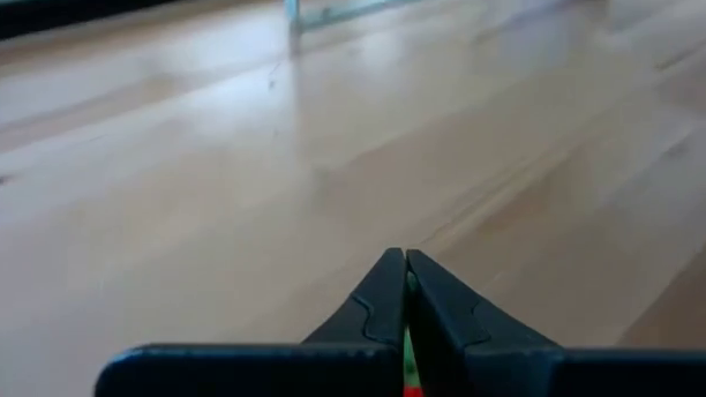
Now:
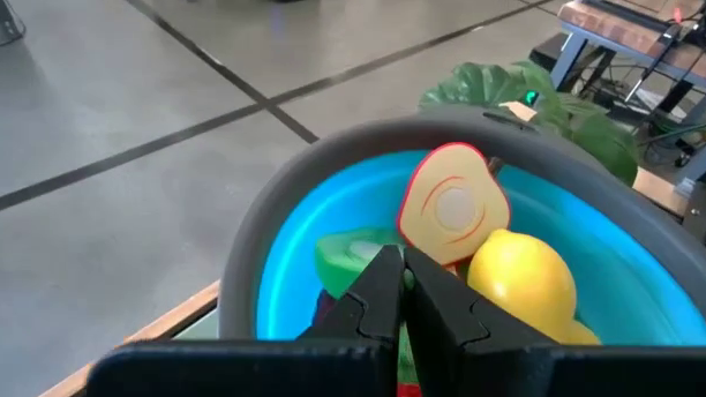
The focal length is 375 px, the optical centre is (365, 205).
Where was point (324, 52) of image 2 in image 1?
out of view
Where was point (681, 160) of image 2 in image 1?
out of view
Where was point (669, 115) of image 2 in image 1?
out of view
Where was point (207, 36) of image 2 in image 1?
out of view
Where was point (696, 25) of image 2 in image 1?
out of view
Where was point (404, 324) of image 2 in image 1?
on the gripper
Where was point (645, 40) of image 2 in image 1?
out of view
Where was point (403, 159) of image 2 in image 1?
out of view
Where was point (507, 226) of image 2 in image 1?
out of view
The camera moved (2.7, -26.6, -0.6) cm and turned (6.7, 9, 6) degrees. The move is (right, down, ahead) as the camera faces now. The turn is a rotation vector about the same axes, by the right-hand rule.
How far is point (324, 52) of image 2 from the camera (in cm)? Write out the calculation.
Same point in image 1: out of view, so can't triangulate
Depth ≈ 260.6 cm
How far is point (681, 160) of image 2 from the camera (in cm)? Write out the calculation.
Same point in image 1: out of view, so can't triangulate
Depth ≈ 211.6 cm
